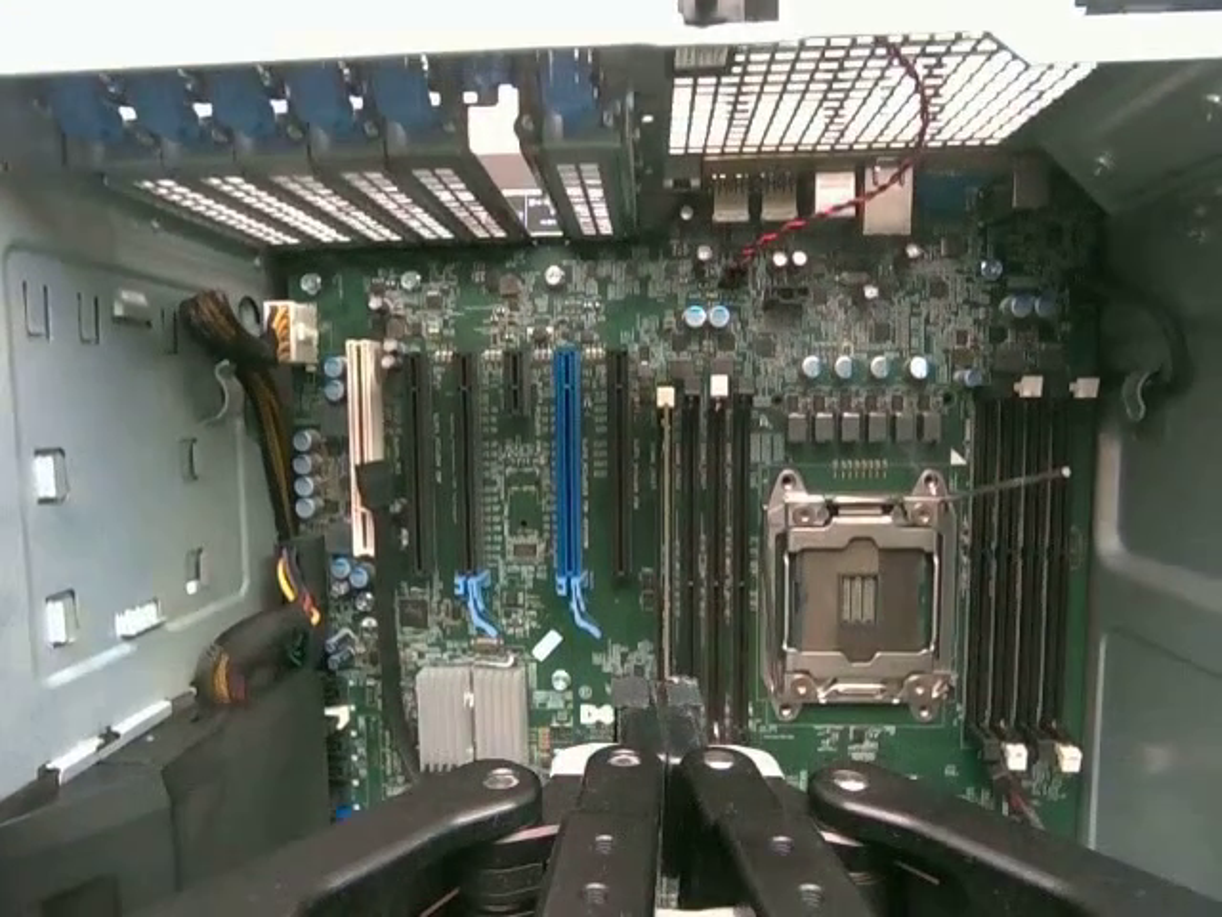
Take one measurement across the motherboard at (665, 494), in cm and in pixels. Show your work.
Physical size ≈ 32.1 cm
Endpoints: (297, 485), (1089, 505)
Apparent size = √((1089 − 297)² + (505 − 485)²) = 792 px
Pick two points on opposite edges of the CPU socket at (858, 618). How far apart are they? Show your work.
Physical size ≈ 8.5 cm
Endpoints: (858, 493), (858, 702)
Apparent size = 702 − 493 = 209 px
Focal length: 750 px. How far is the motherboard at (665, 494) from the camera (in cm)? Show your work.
Distance from the camera = focal length × physical size / apparent size = 750 × 32.1 / 792 = 30.4 cm
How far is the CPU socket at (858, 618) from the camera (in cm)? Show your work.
Distance from the camera = focal length × physical size / apparent size = 750 × 8.5 / 209 = 30.5 cm
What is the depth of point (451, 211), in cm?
25.4
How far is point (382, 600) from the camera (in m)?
0.312
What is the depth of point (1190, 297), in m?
0.247
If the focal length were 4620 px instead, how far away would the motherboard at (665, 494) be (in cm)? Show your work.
Distance from the camera = focal length × physical size / apparent size = 4620 × 32.1 / 792 = 187.2 cm
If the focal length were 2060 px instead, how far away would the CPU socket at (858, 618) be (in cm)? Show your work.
Distance from the camera = focal length × physical size / apparent size = 2060 × 8.5 / 209 = 83.8 cm
